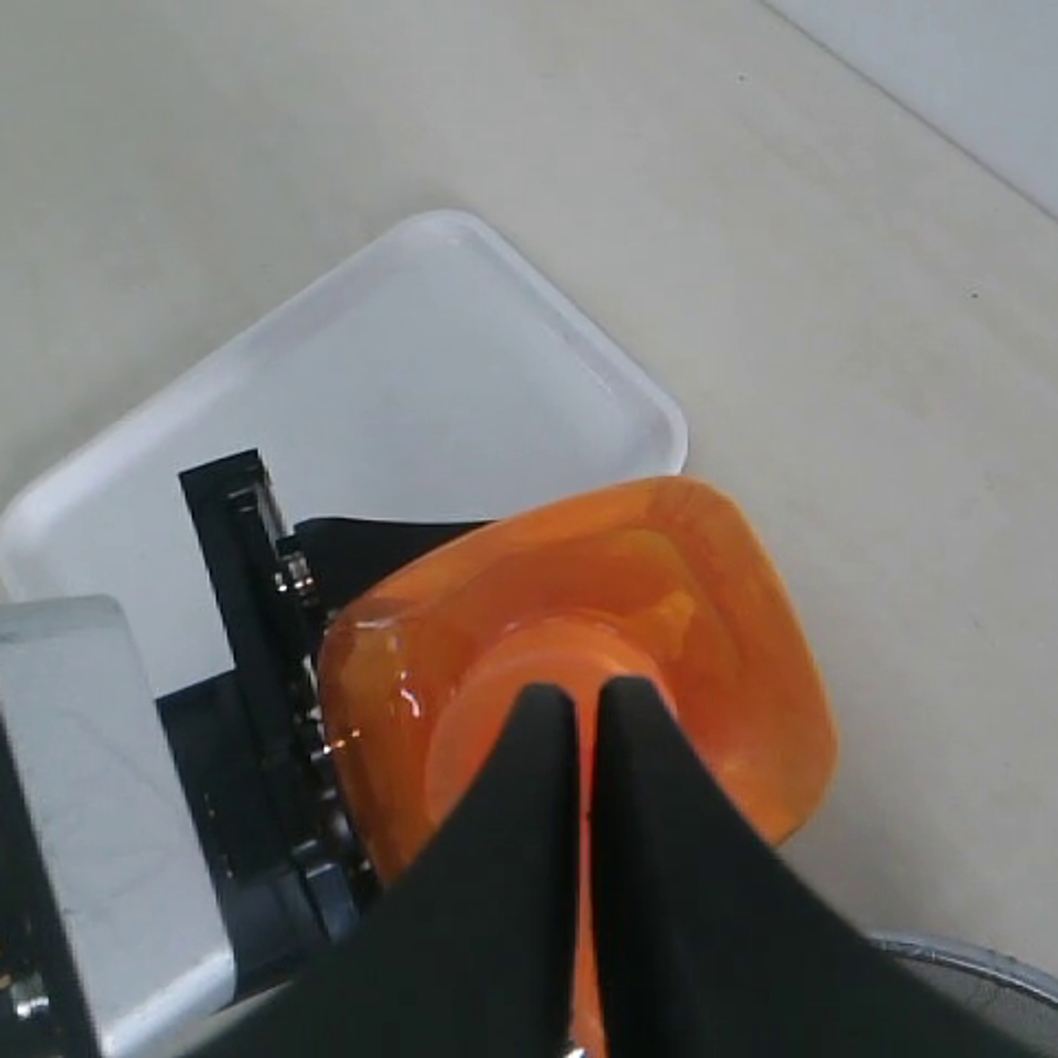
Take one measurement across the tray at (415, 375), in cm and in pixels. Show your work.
Actual size: about 25.7 cm
Opposite edges: (2, 579), (593, 324)
Size in pixels = sqrt((593 - 2)^2 + (579 - 324)^2) = 644 px
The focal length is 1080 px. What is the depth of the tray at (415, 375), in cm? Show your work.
Distance = focal length * actual size / size in pixels = 1080 * 25.7 / 644 = 43.1 cm
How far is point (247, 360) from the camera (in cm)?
46.2
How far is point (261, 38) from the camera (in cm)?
54.5
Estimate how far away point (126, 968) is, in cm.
16.8
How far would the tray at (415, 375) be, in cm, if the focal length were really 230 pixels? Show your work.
Distance = focal length * actual size / size in pixels = 230 * 25.7 / 644 = 9.2 cm
